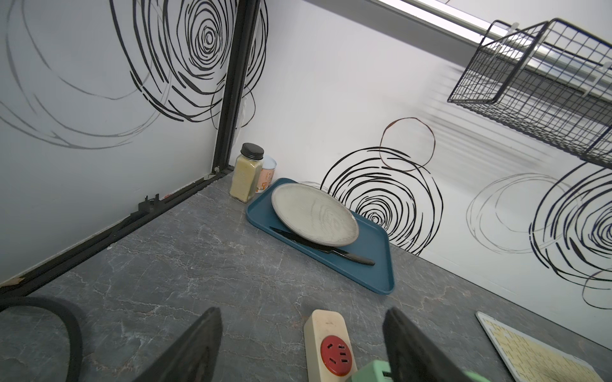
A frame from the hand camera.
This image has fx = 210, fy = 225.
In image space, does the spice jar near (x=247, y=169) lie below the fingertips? no
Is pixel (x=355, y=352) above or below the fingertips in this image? below
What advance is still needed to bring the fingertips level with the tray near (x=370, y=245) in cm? 31.3cm
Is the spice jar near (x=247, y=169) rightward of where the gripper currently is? no
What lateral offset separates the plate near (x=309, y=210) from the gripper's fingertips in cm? right 1.2cm
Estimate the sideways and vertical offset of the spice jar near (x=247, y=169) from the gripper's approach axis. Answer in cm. left 10.7cm; down 5.7cm
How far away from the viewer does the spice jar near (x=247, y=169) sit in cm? 40.5cm
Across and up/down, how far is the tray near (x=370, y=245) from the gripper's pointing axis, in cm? right 14.9cm; down 22.5cm
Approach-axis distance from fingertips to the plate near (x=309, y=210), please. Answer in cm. 35.5cm
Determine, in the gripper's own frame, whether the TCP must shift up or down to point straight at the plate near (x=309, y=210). down
